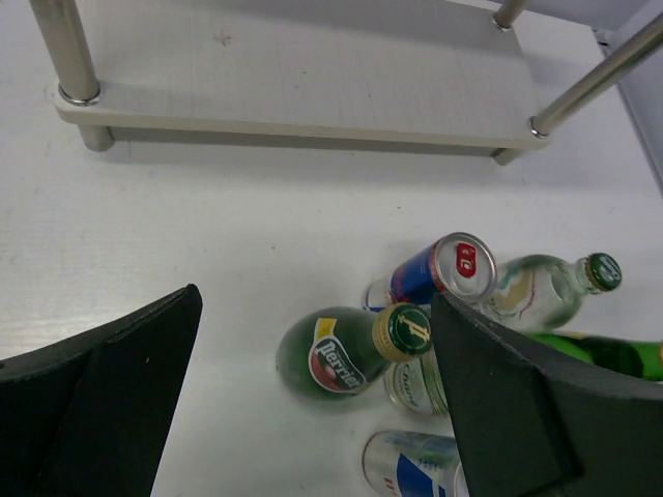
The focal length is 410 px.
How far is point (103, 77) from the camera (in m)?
0.318
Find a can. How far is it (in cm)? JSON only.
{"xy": [406, 463], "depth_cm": 28.3}
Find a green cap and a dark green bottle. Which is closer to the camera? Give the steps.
Green cap: at (604, 271), depth ≈ 27.2 cm
Dark green bottle: at (339, 349), depth ≈ 23.4 cm
Depths: 23.4 < 27.2
Answer: dark green bottle
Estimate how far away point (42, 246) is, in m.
0.324
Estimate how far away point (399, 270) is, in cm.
32.9
